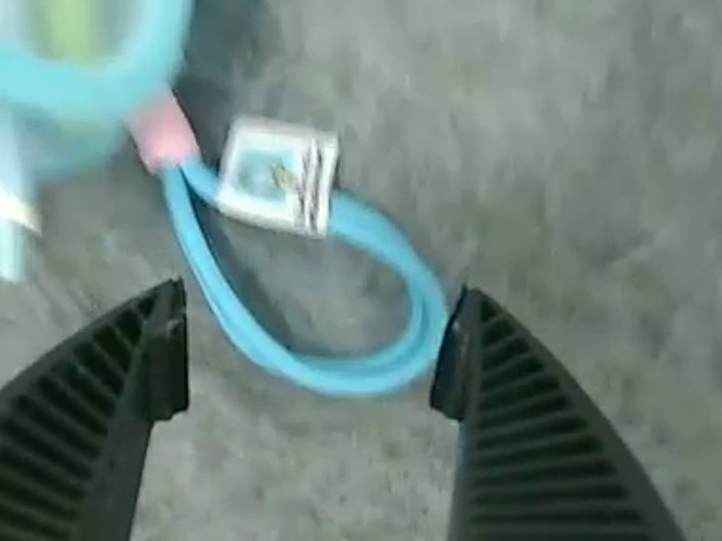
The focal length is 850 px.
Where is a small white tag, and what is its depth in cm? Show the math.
Location: (278, 177)
Edges: (220, 164), (332, 186)
Apparent size = √((332 − 220)² + (186 − 164)²) = 114 px
True size ≈ 3.1 cm
Distance from the camera = focal length × true size / apparent size = 850 × 3.1 / 114 = 23.1 cm
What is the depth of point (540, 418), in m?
0.101
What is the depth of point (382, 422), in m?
0.231
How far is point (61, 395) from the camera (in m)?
0.104
